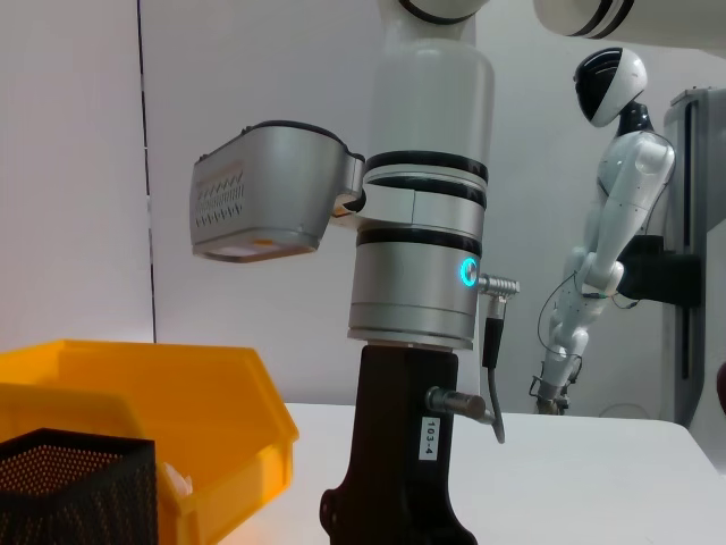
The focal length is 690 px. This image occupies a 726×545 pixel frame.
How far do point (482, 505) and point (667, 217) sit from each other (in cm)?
162.0

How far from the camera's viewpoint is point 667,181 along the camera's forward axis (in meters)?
1.832

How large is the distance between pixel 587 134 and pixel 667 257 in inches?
30.53

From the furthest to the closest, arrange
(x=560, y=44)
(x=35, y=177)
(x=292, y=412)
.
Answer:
(x=560, y=44), (x=292, y=412), (x=35, y=177)

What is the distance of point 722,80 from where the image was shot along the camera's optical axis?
2338 mm

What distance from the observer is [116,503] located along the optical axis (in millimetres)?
309

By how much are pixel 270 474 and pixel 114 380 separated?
163 mm

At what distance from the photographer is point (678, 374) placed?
69.35 inches

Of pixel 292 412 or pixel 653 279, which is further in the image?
pixel 653 279

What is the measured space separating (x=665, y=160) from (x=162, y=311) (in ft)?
4.467

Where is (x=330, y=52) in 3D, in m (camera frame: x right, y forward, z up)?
(-0.028, 0.805, 0.258)

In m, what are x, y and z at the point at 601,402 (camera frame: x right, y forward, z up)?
(0.868, 2.449, -0.448)

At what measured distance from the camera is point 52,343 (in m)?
0.560

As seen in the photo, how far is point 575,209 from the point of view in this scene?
2498 millimetres

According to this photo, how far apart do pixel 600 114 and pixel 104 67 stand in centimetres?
149.9

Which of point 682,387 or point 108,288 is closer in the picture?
point 108,288

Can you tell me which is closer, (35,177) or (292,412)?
(35,177)

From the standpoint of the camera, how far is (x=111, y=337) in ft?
2.569

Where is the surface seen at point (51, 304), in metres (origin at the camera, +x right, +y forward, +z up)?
(-0.296, 0.679, -0.029)

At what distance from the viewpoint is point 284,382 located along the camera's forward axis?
844 millimetres

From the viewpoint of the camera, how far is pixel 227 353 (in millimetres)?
508

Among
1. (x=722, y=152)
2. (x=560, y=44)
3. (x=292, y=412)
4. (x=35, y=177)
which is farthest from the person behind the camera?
(x=560, y=44)

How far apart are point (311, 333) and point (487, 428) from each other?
24.6cm
